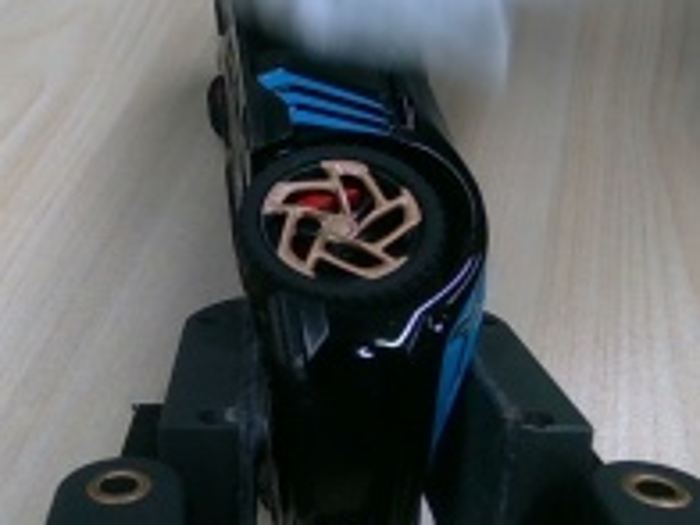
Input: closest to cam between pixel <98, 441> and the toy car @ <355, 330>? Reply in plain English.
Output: Of pixel <98, 441> and the toy car @ <355, 330>, the one in front from the camera's view is the toy car @ <355, 330>.
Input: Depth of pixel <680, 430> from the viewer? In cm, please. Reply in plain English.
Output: Pixel <680, 430> sits 14.8 cm from the camera.
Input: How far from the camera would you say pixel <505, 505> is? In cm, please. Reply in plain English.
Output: Pixel <505, 505> sits 7.3 cm from the camera.
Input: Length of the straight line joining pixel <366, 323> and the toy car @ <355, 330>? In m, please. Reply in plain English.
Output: The toy car @ <355, 330> lies at a distance from pixel <366, 323> of about 0.001 m.
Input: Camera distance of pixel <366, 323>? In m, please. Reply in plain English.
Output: The depth of pixel <366, 323> is 0.070 m.
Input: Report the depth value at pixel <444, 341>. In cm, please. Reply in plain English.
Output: Pixel <444, 341> sits 7.3 cm from the camera.
